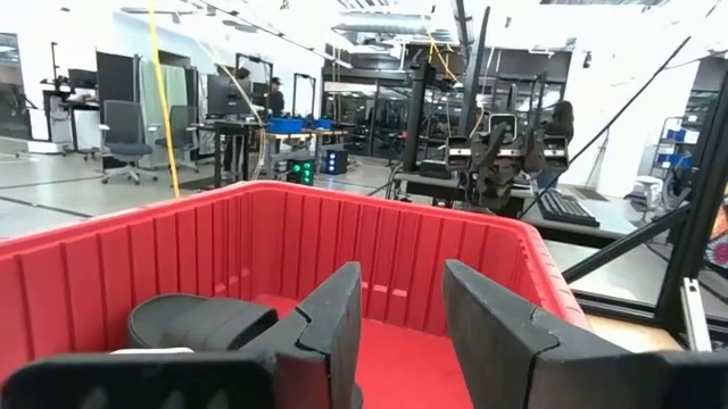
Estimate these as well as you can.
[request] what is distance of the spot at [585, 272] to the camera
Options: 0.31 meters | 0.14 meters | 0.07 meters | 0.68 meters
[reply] 0.68 meters
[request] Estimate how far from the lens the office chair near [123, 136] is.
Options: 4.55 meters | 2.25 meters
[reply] 4.55 meters
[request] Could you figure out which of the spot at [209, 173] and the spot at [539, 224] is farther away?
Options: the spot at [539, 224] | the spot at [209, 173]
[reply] the spot at [209, 173]
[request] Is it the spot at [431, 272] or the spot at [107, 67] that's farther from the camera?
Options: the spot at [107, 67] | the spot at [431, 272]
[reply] the spot at [107, 67]
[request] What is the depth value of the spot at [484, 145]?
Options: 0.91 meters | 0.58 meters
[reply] 0.58 meters
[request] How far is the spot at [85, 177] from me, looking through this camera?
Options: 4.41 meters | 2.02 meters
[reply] 4.41 meters
